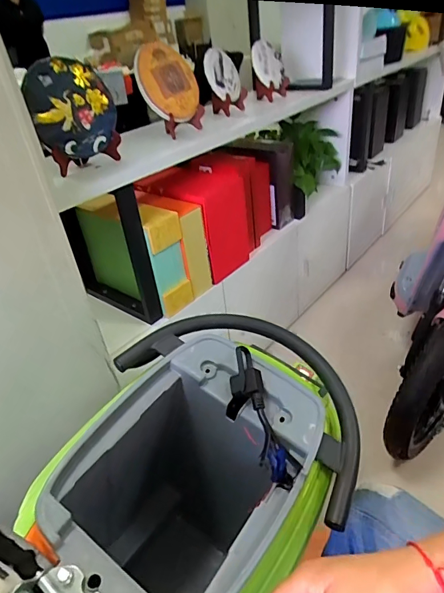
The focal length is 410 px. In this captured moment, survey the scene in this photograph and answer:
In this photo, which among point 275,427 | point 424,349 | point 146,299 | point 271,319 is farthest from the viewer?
point 271,319

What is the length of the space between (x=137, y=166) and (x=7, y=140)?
0.357 meters

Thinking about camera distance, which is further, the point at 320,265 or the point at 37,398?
the point at 320,265

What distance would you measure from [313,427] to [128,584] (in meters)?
0.241

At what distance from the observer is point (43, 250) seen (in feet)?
2.259

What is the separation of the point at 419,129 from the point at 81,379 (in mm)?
2057

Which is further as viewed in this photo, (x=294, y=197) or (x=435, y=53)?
(x=435, y=53)

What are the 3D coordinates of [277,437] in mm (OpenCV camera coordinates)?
(62, 157, 461)

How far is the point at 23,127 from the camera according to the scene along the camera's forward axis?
0.621 m

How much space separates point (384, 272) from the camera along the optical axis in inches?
62.07

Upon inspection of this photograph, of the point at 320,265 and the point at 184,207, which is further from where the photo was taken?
the point at 320,265

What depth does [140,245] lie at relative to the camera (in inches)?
36.73

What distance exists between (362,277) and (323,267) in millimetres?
165

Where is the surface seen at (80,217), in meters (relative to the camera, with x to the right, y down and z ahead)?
(-0.370, -0.205, 1.079)

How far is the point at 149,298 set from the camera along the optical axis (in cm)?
101.0

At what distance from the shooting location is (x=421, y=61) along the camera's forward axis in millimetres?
1641

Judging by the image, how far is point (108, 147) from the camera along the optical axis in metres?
0.880

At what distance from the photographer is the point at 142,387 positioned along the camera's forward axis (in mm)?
500

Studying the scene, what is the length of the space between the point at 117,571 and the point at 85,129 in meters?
0.773

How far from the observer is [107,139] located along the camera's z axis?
0.862 m

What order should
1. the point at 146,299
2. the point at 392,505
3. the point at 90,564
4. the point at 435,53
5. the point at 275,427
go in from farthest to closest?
the point at 435,53 → the point at 146,299 → the point at 392,505 → the point at 275,427 → the point at 90,564

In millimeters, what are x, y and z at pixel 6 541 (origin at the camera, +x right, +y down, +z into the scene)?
(-192, 217, 366)

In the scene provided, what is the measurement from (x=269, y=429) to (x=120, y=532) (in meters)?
0.334
